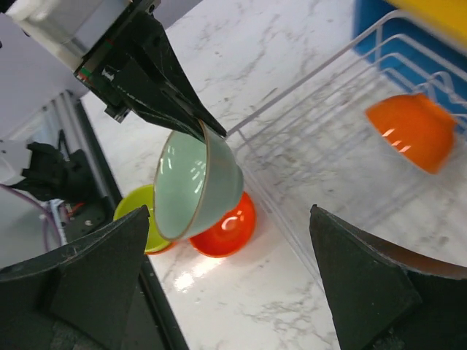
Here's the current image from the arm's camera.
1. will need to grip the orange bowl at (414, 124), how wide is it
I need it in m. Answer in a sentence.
For the orange bowl at (414, 124), the width is 0.067 m.
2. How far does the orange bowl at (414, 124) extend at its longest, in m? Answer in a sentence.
The longest measurement of the orange bowl at (414, 124) is around 0.095 m.
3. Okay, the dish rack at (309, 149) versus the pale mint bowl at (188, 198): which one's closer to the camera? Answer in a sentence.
Measured from the camera, the closer of the dish rack at (309, 149) and the pale mint bowl at (188, 198) is the pale mint bowl.
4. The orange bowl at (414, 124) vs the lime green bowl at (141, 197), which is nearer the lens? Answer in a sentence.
Checking the orange bowl at (414, 124) against the lime green bowl at (141, 197), the one with less depth is the orange bowl.
